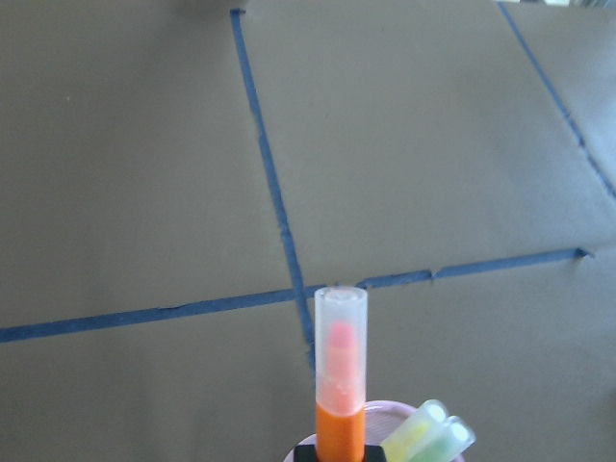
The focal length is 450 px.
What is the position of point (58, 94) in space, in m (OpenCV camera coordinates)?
(-0.246, -0.137, 0.439)

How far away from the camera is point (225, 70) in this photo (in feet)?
1.707

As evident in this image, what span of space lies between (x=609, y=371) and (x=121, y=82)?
0.564 m

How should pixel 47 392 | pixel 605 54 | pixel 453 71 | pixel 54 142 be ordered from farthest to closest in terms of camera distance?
pixel 605 54, pixel 453 71, pixel 54 142, pixel 47 392

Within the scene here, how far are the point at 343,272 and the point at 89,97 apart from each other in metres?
0.306

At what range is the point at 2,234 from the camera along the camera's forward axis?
0.347 metres

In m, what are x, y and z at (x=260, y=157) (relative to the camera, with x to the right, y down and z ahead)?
(-0.050, -0.078, 0.461)

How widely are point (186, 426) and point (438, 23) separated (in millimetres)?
677

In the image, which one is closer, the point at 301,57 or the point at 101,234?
the point at 101,234

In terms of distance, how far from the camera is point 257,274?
0.384 meters

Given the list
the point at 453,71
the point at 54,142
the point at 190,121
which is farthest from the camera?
the point at 453,71

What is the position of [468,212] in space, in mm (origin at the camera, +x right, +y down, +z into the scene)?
(176, -24, 493)

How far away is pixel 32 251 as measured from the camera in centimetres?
34.6

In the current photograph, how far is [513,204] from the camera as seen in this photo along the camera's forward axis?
520mm

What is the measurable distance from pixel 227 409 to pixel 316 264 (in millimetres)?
146

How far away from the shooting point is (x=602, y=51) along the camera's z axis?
0.798 m

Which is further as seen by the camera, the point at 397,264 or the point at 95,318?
the point at 397,264

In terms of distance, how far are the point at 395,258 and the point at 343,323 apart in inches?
9.82

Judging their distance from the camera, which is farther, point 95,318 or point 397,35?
point 397,35

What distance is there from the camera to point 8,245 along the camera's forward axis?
34.4cm

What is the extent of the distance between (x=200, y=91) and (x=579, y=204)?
1.552 ft

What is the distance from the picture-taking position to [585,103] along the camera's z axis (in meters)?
0.690

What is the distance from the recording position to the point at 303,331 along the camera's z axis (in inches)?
14.39
